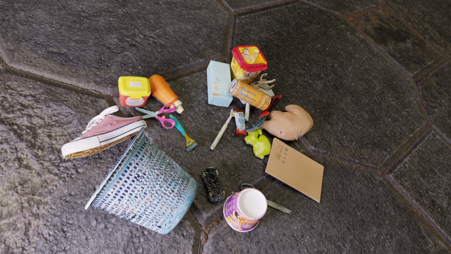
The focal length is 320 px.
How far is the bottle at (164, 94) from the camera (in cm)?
103.8
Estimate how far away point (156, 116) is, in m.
0.987
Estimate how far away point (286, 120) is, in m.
1.088
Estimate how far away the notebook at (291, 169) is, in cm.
105.9
